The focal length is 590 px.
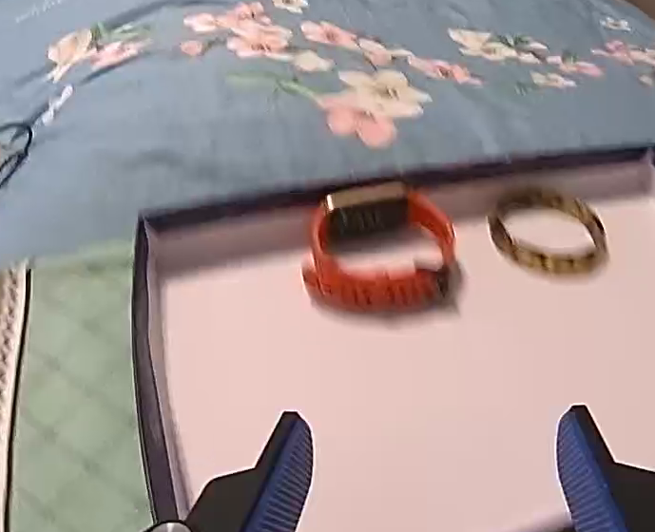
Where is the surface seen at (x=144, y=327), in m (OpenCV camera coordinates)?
(-0.071, 0.023, 0.218)

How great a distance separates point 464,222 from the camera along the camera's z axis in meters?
0.302

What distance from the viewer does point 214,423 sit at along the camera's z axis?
213 millimetres

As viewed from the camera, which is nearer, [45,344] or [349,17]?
[45,344]

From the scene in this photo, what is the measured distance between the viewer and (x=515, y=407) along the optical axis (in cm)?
21.3

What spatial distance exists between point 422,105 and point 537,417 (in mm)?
411

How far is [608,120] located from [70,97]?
587 millimetres

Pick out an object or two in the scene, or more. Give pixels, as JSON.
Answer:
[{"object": "navy tray", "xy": [162, 327]}]

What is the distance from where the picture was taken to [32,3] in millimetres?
943

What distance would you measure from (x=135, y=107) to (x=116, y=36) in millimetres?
251

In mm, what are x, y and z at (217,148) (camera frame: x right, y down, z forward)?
(-93, -96, 475)

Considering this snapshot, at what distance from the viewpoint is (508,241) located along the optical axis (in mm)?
281

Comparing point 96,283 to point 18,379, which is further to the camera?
point 96,283

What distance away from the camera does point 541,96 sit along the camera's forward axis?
61.7 centimetres

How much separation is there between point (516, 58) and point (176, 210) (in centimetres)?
66.5

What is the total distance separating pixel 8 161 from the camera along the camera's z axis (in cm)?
56.9

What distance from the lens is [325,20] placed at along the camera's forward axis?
0.794 meters

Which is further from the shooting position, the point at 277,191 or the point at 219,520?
the point at 277,191
